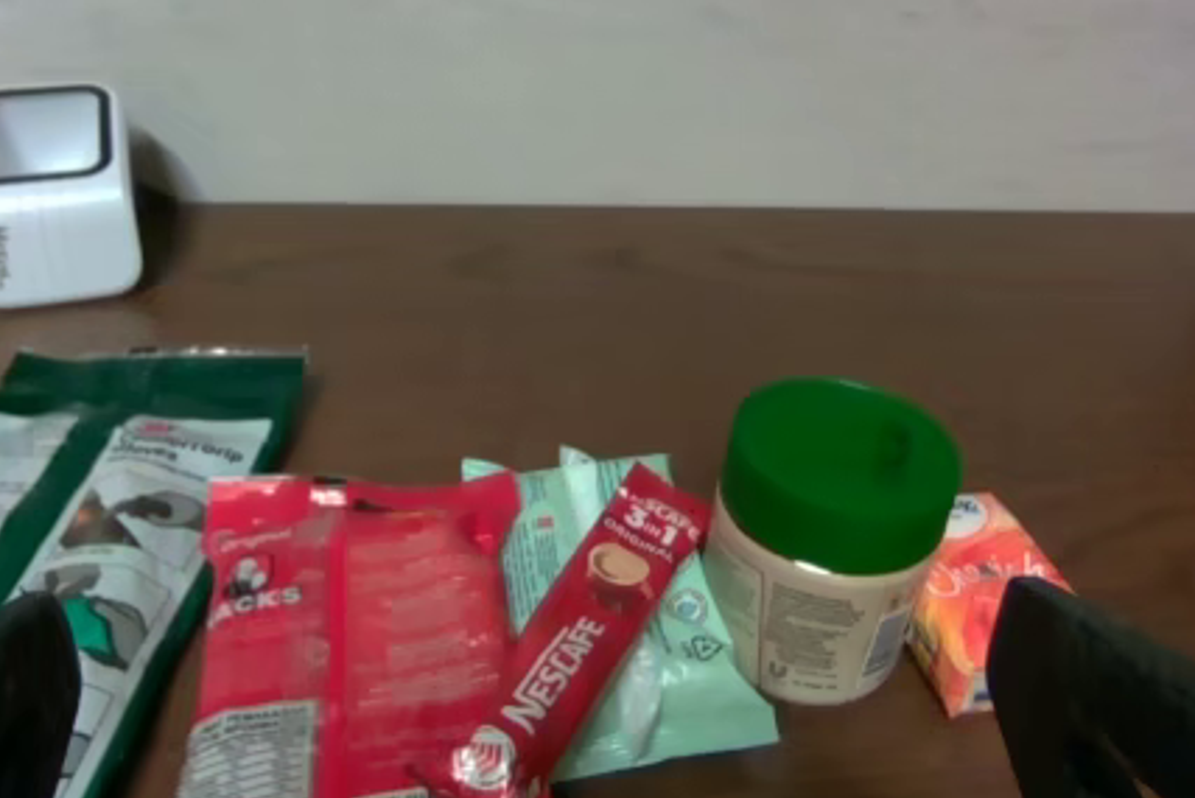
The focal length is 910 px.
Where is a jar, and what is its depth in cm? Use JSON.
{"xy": [840, 480], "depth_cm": 25.0}
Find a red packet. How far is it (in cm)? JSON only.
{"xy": [485, 777], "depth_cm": 22.5}
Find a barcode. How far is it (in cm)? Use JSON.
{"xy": [882, 651], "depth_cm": 27.2}
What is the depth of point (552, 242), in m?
0.569
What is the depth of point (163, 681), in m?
0.281
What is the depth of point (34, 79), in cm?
56.2
